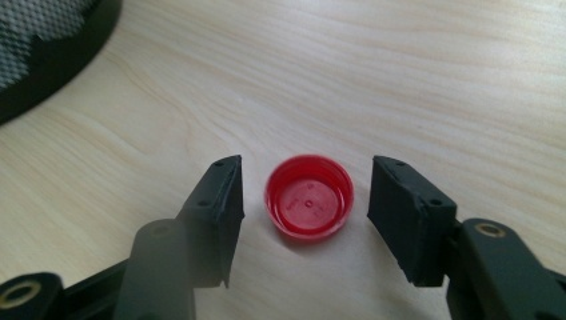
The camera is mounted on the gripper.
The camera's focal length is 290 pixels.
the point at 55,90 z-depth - 6.6 inches
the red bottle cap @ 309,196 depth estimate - 3.9 inches
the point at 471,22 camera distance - 6.2 inches
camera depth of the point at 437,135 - 5.0 inches
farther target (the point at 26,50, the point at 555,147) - the point at 26,50
